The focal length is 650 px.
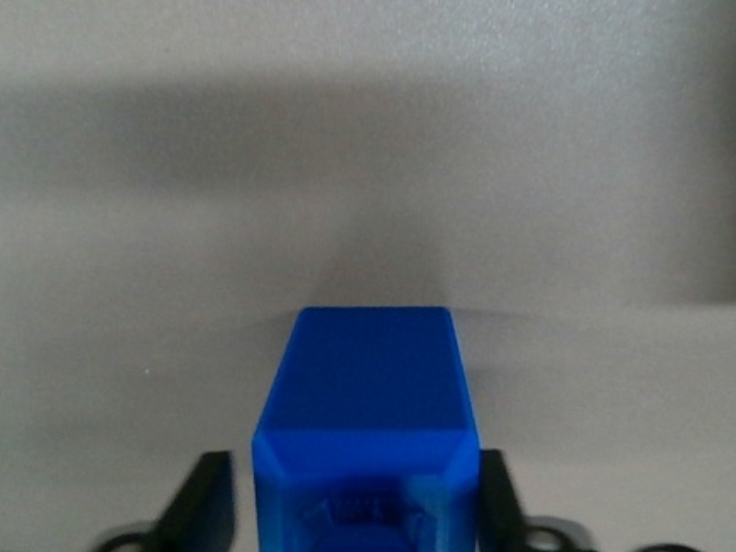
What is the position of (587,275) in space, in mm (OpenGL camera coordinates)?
(65, 0, -189)

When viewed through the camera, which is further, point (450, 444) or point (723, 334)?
point (723, 334)

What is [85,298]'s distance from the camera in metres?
0.196

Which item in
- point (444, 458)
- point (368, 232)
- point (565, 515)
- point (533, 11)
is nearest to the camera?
point (444, 458)

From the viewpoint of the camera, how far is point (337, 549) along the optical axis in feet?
0.390

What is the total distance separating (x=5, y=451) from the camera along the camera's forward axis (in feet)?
0.698

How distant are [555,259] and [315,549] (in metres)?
0.107

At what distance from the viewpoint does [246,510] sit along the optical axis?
0.217 meters

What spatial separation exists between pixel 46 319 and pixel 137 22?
9.1 cm

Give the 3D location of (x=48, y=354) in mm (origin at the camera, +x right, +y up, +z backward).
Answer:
(-96, -24, -202)

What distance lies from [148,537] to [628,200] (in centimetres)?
14.6

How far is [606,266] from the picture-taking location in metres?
0.188

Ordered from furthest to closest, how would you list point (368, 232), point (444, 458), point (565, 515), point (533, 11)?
1. point (565, 515)
2. point (368, 232)
3. point (533, 11)
4. point (444, 458)

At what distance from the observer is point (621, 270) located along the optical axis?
188 millimetres

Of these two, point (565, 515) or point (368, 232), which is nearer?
point (368, 232)

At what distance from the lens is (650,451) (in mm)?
207

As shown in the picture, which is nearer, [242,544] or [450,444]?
[450,444]

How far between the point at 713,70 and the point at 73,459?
0.733 ft

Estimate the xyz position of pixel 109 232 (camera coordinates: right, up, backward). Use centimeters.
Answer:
(-7.4, 1.3, -19.0)

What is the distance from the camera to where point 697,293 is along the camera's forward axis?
0.623 feet

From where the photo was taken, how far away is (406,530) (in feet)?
0.412

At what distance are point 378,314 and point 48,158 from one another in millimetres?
102

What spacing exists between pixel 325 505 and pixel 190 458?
0.097m
